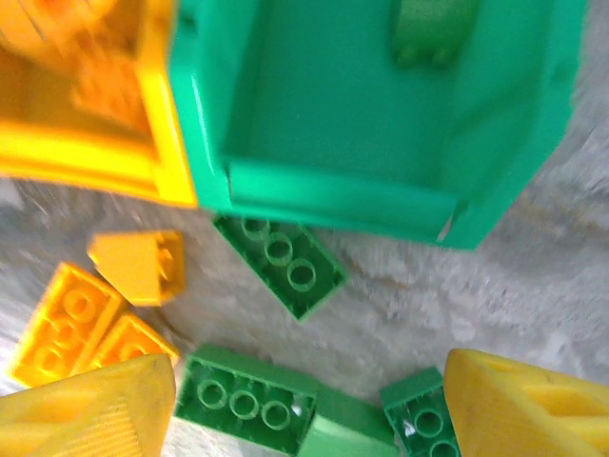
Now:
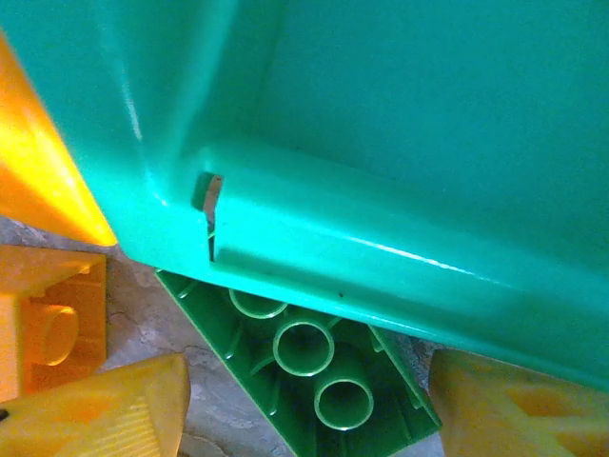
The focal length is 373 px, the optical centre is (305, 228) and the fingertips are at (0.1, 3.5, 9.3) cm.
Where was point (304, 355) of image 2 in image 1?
[279, 255]
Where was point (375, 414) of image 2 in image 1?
[318, 281]
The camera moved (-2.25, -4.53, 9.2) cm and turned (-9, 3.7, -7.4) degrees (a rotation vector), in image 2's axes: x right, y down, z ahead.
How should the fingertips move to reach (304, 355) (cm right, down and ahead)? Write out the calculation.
Match in image 1: (279, 255)
Lens distortion: small
Corrected for the turn = (279, 255) rotated by (9, -3.7, 7.4) degrees = (255, 191)
Parallax in y = 191 - 355 = -164 px
Pixels from centre = 191 - 228 = -37 px
Depth = (focal length * move down - pixels from centre * move ahead) / parallax = (373 * (-4.53) - (-37) * 9.2) / (-164) = (-1689.69 - (-340.4)) / (-164) = -1349.29 / (-164) = 8.2 cm
Right of the camera = (x - centre x) * depth / focal length = (304 - 305) * 8.2 / 373 = 0.0 cm
Down from the camera = (y - centre y) * depth / focal length = (355 - 228) * 8.2 / 373 = 2.8 cm
Offset = (right, down, depth) - fingertips = (0.0, 2.8, 8.2) - (0.1, 3.5, 9.3) = (-0.1, -0.7, -1.1) cm
Between the fingers? maybe
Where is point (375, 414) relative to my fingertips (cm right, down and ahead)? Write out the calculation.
Match in image 1: (318, 281)
Lens distortion: small
Corrected for the turn = (318, 281) rotated by (9, -3.7, 7.4) degrees = (291, 222)
Parallax in y = 222 - 414 = -192 px
Pixels from centre = 222 - 228 = -6 px
Depth = (focal length * move down - pixels from centre * move ahead) / parallax = (373 * (-4.53) - (-6) * 9.2) / (-192) = (-1689.69 - (-55.2)) / (-192) = -1634.49 / (-192) = 8.5 cm
Right of the camera = (x - centre x) * depth / focal length = (375 - 305) * 8.5 / 373 = 1.6 cm
Down from the camera = (y - centre y) * depth / focal length = (414 - 228) * 8.5 / 373 = 4.2 cm
Offset = (right, down, depth) - fingertips = (1.6, 4.2, 8.5) - (0.1, 3.5, 9.3) = (1.5, 0.7, -0.8) cm
Between the fingers? yes
